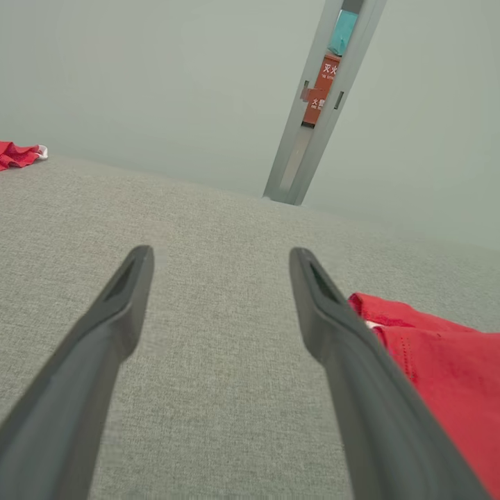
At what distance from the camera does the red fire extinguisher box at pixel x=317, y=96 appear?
67.9 centimeters
